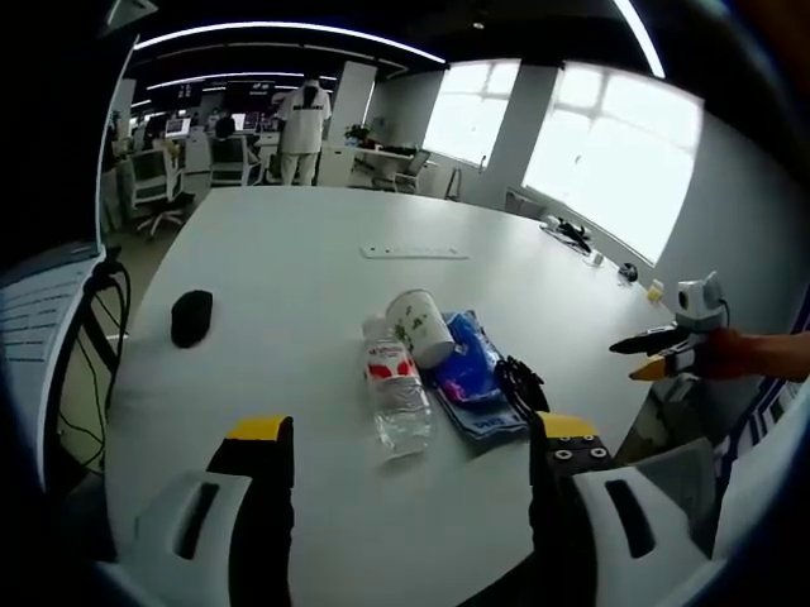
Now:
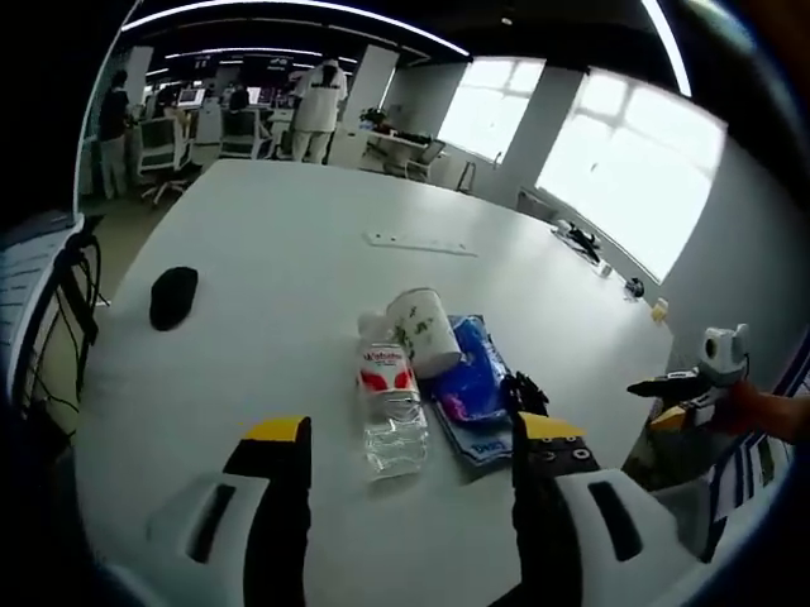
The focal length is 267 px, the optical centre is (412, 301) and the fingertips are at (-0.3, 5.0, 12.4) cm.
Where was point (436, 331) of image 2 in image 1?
[429, 325]
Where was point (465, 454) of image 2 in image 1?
[467, 431]
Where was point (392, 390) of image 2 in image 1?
[396, 376]
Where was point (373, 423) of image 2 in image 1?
[383, 408]
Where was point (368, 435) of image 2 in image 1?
[379, 419]
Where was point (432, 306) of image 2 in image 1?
[425, 304]
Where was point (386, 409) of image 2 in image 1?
[392, 393]
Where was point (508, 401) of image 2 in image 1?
[502, 382]
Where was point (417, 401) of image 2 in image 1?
[418, 385]
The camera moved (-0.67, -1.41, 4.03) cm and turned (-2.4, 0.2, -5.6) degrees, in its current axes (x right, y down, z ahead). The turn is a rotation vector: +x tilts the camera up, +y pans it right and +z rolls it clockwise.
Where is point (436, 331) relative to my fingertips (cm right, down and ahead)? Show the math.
In image 1: (429, 325)
Lens distortion: small
Without the rotation = (429, 325) rotated by (2.4, -0.2, 5.6) degrees = (426, 315)
Shift in y = 315 - 331 = -16 px
Pixels from centre = 315 - 301 = 14 px
Depth = (focal length × move down - pixels from centre × move ahead) / shift = (267 × (-1.41) - 14 × 4.03) / (-16) = (-376.47 - 56.42) / (-16) = -432.89 / (-16) = 27.1 cm
Right of the camera = (x - centre x) × depth / focal length = (436 - 412) × 27.1 / 267 = 2.4 cm
Down from the camera = (y - centre y) × depth / focal length = (331 - 301) × 27.1 / 267 = 3.0 cm
From the fingertips = (right, down, depth) - fingertips = (2.4, 3.0, 27.1) - (-0.3, 5.0, 12.4) = (2.7, -2.0, 14.7) cm
Is that point where the fingertips would close? no
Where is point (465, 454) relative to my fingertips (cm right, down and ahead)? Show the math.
In image 1: (467, 431)
Lens distortion: too large to triangulate
Depth by eye ≈ 22.4 cm
Right of the camera ≈ 5.1 cm
Down from the camera ≈ 14.9 cm
From the fingertips = (right, down, depth) - fingertips = (5.1, 14.9, 22.4) - (-0.3, 5.0, 12.4) = (5.4, 9.9, 10.0) cm
Is that point where the fingertips would close? no
